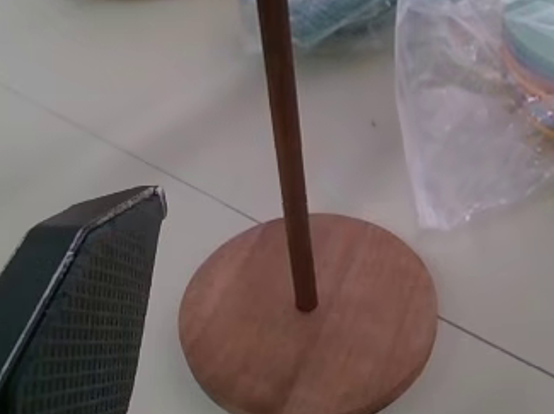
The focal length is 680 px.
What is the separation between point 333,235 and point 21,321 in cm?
35.4

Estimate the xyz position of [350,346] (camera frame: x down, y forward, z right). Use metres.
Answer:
(0.072, 0.353, 0.038)

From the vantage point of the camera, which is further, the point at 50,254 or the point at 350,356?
the point at 350,356

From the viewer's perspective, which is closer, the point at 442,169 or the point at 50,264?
the point at 50,264

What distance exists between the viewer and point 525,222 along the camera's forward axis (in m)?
0.42

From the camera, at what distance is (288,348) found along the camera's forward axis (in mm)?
355

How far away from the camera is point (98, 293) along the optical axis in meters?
0.08

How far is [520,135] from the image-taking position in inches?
16.25

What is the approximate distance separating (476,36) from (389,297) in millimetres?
247

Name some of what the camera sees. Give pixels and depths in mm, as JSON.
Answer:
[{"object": "hat stand", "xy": [300, 319], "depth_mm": 370}]

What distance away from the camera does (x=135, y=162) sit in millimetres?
498

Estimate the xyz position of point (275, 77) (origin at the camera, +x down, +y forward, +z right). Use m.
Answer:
(-0.053, 0.272, -0.001)

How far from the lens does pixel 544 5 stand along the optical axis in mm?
480

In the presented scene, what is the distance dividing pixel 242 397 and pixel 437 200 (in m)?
0.17

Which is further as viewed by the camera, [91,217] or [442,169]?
[442,169]

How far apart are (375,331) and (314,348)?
0.111 ft

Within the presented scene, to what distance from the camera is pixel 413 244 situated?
1.358 ft

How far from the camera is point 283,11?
0.25 metres
